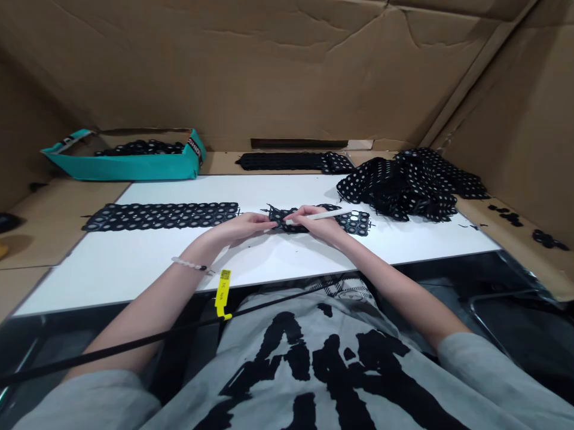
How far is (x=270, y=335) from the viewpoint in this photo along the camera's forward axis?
1.171 ft

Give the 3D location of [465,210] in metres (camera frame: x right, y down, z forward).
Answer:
(0.492, -0.015, 0.474)

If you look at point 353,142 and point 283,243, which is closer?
point 283,243

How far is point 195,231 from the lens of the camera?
0.433 m

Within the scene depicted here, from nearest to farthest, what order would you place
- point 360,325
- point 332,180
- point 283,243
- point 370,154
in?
point 360,325 < point 283,243 < point 332,180 < point 370,154

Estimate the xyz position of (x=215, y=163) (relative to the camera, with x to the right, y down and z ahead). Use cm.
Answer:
(-22.5, -21.9, 64.8)

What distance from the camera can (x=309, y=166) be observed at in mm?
611

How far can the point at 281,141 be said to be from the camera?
2.359ft

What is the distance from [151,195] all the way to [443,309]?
26.73 inches

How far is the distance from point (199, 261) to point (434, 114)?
2.933 ft

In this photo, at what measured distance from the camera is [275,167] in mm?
607

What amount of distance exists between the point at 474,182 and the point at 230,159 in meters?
0.794

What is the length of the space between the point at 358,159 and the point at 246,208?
0.495 m

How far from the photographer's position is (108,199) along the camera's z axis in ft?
1.666

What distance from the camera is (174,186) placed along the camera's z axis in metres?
0.563

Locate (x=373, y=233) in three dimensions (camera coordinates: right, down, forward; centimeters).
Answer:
(19.8, 5.7, 42.0)

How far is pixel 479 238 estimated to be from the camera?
1.305ft

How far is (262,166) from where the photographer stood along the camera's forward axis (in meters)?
0.610

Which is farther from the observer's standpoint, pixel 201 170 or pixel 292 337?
pixel 201 170

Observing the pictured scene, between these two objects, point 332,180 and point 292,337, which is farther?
point 332,180

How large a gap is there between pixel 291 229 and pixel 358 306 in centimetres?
26.7

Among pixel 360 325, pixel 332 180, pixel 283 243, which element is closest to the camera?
pixel 360 325

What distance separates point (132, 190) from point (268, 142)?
460 mm
